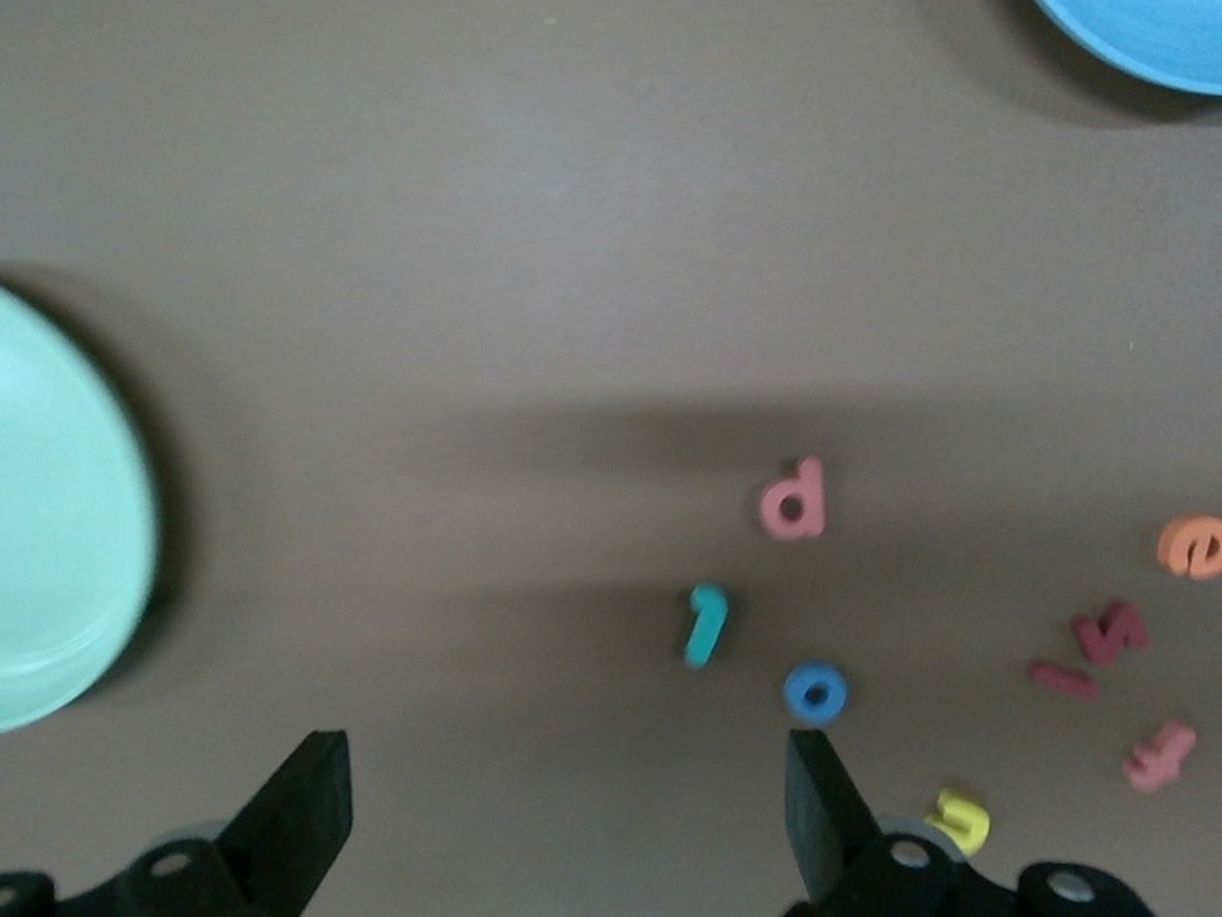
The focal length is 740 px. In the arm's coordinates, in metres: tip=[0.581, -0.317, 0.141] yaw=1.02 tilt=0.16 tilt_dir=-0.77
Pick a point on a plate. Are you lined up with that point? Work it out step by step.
Plate: pixel (79, 495)
Going straight down, the gripper lands at: (604, 528)
Gap right in the image ≈ -0.219 m
Gap up in the image ≈ 0.020 m
Image right, in the arm's axes = (cos(yaw), sin(yaw)) = (cos(1.02), sin(1.02)) = (0.523, 0.852)
Image up, in the arm's axes = (-sin(yaw), cos(yaw)) = (-0.852, 0.523)
Move = gap right · image right + gap up · image up = -0.219 · (0.523, 0.852) + 0.020 · (-0.852, 0.523) = (-0.132, -0.176) m
Target = tip + move = (0.581, -0.317) + (-0.132, -0.176) = (0.449, -0.493) m
Distance to move = √((-0.132)² + (-0.176)²) = 0.220 m
Lined up (within 0.02 m)? 0.220 ≥ 0.02, so no
